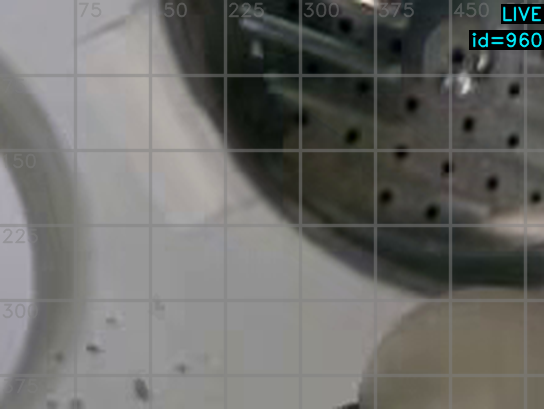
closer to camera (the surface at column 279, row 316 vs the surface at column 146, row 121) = surface at column 146, row 121
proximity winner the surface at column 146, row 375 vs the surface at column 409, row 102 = surface at column 409, row 102
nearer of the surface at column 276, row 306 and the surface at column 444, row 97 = surface at column 444, row 97
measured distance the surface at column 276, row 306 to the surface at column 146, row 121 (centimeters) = 21.1
